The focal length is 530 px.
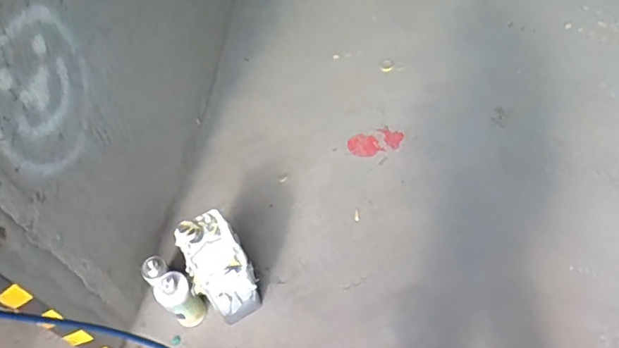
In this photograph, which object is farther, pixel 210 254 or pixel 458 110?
pixel 458 110

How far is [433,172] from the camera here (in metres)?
1.570

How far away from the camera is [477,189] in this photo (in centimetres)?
153.9

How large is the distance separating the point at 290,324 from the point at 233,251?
12.14 inches

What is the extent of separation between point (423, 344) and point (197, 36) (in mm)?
1138

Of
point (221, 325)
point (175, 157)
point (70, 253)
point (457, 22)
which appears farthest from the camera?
point (457, 22)

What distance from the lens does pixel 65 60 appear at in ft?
3.453

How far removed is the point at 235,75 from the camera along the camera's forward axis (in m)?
1.875

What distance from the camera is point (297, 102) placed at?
183.9 centimetres

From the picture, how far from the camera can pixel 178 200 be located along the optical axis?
5.258ft

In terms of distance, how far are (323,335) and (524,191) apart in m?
0.711

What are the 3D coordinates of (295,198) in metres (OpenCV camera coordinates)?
(-0.043, 0.073, 1.607)

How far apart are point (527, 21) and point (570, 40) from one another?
0.505 ft

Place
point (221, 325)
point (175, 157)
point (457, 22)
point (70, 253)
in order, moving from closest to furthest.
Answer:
point (70, 253), point (221, 325), point (175, 157), point (457, 22)

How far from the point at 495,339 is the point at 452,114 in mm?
681

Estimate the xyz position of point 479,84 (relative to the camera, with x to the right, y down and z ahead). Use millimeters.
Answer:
(543, -287, 1702)

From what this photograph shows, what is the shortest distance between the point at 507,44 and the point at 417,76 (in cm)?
32.4

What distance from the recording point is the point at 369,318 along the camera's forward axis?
138.6 cm

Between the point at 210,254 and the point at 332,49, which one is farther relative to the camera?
the point at 332,49

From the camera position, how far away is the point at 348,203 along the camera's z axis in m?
1.574

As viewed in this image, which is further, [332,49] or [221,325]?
[332,49]

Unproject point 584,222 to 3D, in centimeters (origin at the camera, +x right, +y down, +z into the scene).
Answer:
(77.2, 13.7, 149.8)

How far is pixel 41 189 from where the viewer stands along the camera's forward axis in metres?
1.006
